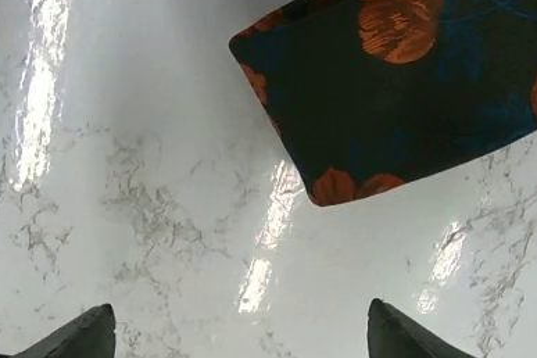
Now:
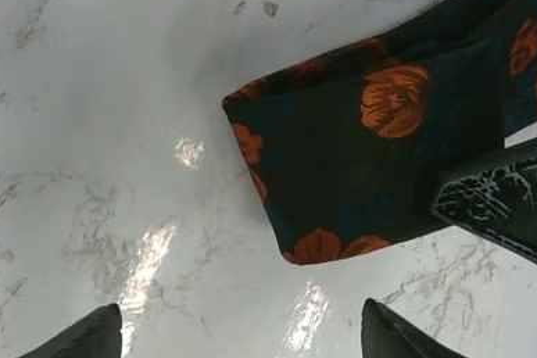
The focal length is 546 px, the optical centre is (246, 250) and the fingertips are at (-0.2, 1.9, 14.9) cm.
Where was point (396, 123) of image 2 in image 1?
[405, 45]
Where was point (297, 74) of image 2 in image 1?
out of view
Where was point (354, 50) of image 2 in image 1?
out of view
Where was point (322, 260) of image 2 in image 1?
[339, 201]
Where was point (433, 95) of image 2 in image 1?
[445, 8]
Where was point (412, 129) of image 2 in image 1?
[426, 50]
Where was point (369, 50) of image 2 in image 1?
out of view
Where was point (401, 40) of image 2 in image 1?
out of view
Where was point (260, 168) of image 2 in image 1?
[270, 108]
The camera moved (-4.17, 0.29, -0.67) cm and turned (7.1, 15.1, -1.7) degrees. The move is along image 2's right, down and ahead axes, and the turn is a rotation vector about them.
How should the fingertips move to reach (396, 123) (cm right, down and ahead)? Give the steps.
Match in image 1: (405, 45)
Lens distortion: small
Corrected for the turn = (405, 45) rotated by (-7.1, -15.1, 1.7) degrees = (258, 128)
Parallax in x = 258 − 396 = -138 px
Pixels from centre = 258 − 246 = 12 px
Depth = (focal length × move right − pixels from centre × move ahead) / parallax = (546 × (-4.17) − 12 × (-0.67)) / (-138) = (-2276.82 − (-8.04)) / (-138) = -2268.78 / (-138) = 16.4 cm
Right of the camera = (x − centre x) × depth / focal length = (396 − 246) × 16.4 / 546 = 4.5 cm
Down from the camera = (y − centre y) × depth / focal length = (123 − 250) × 16.4 / 546 = -3.8 cm
From the fingertips = (right, down, depth) − fingertips = (4.5, -3.8, 16.4) − (-0.2, 1.9, 14.9) = (4.7, -5.7, 1.5) cm
If I closed now, would that point be between the fingertips? no
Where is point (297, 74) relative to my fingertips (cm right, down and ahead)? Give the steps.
Match in image 1: out of view, so can't triangulate
Depth by eye ≈ 19.6 cm
Right of the camera = (x − centre x) × depth / focal length = (297 − 246) × 19.6 / 546 = 1.8 cm
Down from the camera = (y − centre y) × depth / focal length = (74 − 250) × 19.6 / 546 = -6.3 cm
From the fingertips = (right, down, depth) − fingertips = (1.8, -6.3, 19.6) − (-0.2, 1.9, 14.9) = (2.0, -8.2, 4.7) cm
If I closed now, would that point be between the fingertips? no
